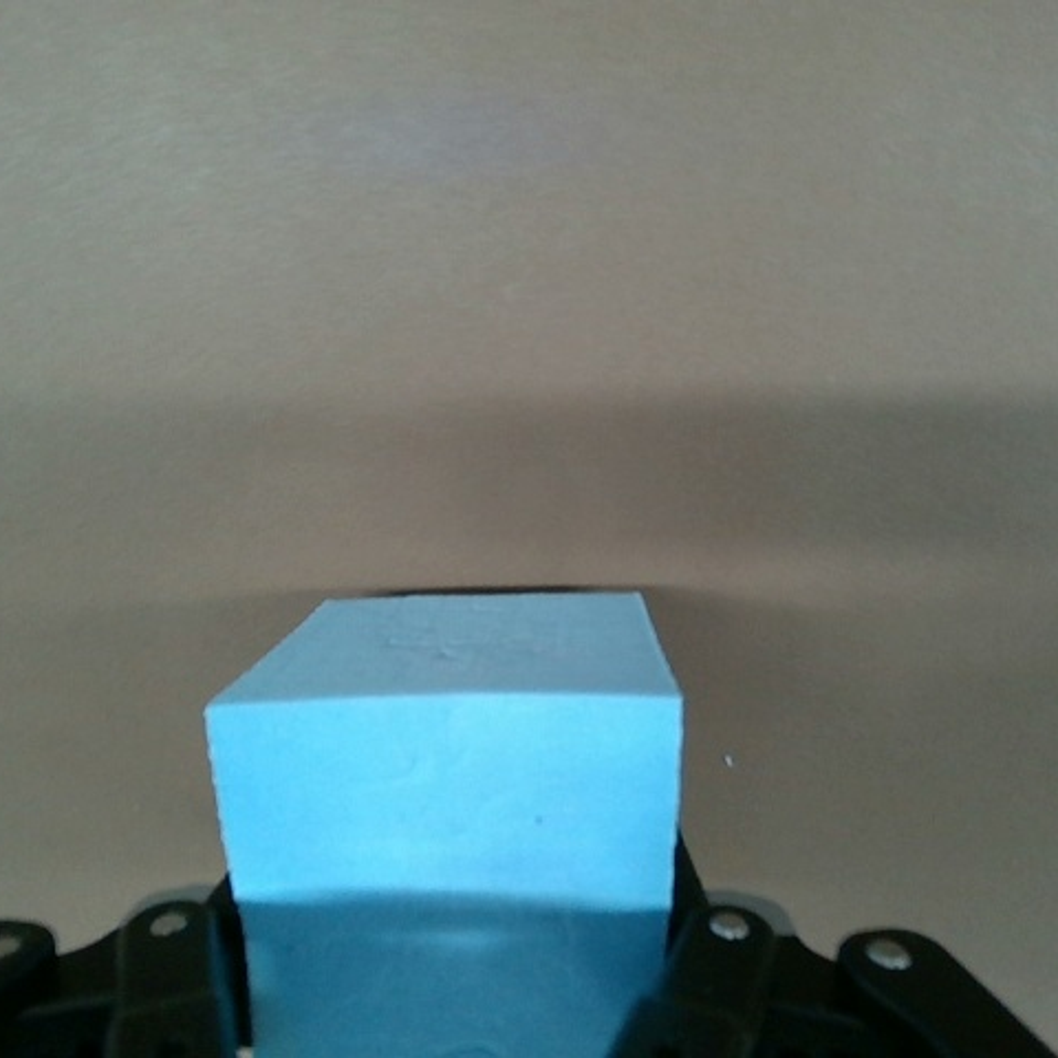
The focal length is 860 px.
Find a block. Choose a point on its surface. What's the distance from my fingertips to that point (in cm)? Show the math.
Where the fingertips would meet: pixel (482, 842), depth: about 16.4 cm
Block: pixel (448, 770), depth: about 10.8 cm
Forward = object depth - fingertip depth = 10.8 - 16.4 = -5.6 cm
Right of the fingertips: about -0.1 cm
Down from the fingertips: about -2.9 cm
Straight-line distance = sqrt(forward^2 + right^2 + down^2) = sqrt((-5.6)^2 + (-0.1)^2 + (-2.9)^2) = 6.3 cm
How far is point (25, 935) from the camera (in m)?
0.109
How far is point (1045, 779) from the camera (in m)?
0.189
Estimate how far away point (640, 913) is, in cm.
11.3
